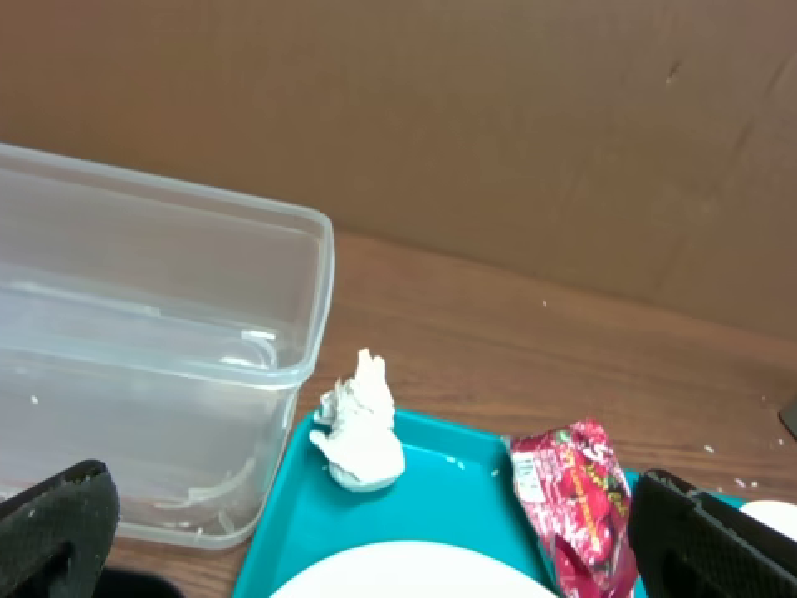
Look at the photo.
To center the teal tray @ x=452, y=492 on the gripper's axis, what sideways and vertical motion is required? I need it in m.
0.046 m right and 0.171 m down
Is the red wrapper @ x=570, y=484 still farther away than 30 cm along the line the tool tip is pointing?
No
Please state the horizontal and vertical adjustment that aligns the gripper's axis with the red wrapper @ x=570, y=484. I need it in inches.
4.5 in right and 6.4 in down
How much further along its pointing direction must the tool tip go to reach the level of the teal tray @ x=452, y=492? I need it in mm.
167 mm
